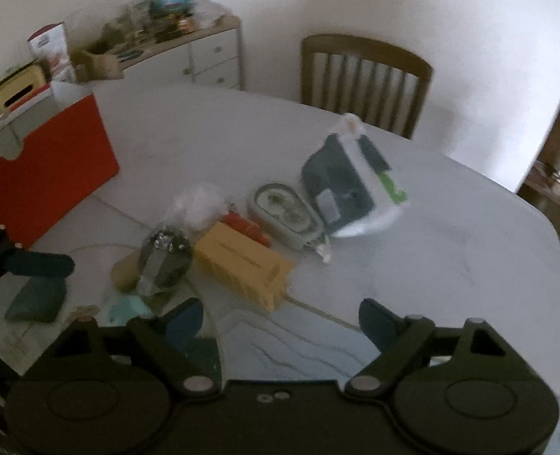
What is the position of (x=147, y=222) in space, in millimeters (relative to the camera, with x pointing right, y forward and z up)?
(-127, 250, 5)

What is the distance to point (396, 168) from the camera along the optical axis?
1.016 feet

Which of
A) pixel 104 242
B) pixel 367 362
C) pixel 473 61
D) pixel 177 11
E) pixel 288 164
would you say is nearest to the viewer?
pixel 367 362

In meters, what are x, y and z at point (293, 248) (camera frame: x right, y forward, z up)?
(0.011, 0.229, -0.017)

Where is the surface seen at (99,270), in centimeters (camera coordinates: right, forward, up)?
(-16.1, 21.4, -3.7)

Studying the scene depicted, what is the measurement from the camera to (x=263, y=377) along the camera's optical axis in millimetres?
165

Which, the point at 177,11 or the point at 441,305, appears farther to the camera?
the point at 177,11

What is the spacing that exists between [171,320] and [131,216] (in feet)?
0.645

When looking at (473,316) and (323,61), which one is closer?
(473,316)

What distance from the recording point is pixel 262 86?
111.2 cm

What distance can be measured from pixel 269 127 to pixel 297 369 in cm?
29.8

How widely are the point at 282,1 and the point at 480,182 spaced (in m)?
0.960

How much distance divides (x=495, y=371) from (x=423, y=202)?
25.3 cm

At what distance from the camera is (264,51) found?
3.245 ft

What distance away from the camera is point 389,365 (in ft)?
0.200

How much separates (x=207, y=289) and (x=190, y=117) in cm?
29.1

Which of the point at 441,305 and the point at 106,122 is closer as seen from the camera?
the point at 441,305

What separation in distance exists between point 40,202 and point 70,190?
0.135 ft

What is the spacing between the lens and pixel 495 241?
0.239 m

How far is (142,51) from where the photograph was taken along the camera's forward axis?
0.666 meters

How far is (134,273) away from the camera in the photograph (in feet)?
0.643

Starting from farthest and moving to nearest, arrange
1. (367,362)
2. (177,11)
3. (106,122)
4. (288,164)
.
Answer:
(177,11) → (106,122) → (288,164) → (367,362)

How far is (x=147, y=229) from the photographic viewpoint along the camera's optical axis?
9.65 inches
